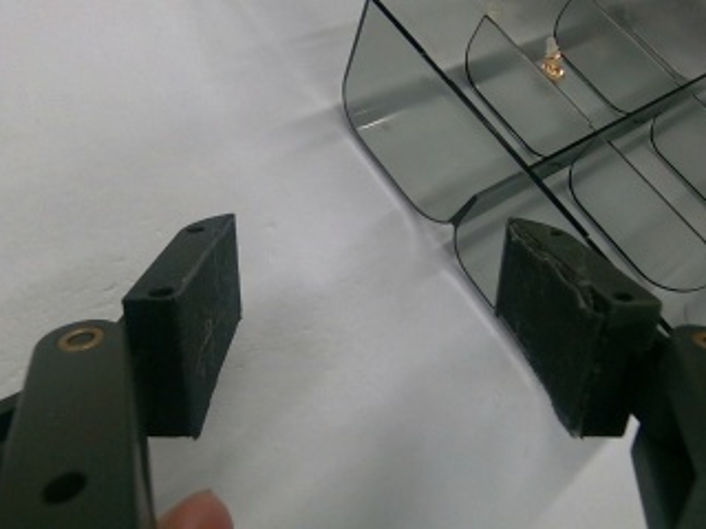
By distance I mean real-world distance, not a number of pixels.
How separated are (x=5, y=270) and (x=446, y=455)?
0.119 meters

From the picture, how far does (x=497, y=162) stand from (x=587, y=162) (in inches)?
3.42

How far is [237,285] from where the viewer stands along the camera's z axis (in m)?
0.102

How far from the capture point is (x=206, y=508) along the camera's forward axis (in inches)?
3.92

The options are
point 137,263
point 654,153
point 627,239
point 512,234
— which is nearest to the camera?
point 512,234

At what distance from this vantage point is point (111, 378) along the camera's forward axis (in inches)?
2.47

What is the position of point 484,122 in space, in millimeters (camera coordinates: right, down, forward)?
(32, -34, 116)

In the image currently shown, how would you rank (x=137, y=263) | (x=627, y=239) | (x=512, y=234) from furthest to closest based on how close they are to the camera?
1. (x=627, y=239)
2. (x=137, y=263)
3. (x=512, y=234)

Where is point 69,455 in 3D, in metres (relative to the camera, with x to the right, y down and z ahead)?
(-0.031, 0.021, 0.052)

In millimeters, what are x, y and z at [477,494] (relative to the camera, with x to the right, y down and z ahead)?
(31, 58, 120)

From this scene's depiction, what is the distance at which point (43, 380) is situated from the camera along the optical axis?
0.062m

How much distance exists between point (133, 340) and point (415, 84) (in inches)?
3.80

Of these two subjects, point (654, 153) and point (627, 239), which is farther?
point (654, 153)

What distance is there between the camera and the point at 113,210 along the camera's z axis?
0.127 meters

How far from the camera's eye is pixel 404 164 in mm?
153

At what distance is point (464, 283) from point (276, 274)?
58mm

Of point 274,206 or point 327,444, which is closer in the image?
point 327,444

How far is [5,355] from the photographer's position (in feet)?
0.345

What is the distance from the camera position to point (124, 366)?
65 mm

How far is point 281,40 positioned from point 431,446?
146 mm

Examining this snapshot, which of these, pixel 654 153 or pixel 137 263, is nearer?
pixel 137 263

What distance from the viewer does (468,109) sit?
0.384ft

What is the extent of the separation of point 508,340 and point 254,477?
8.1 cm
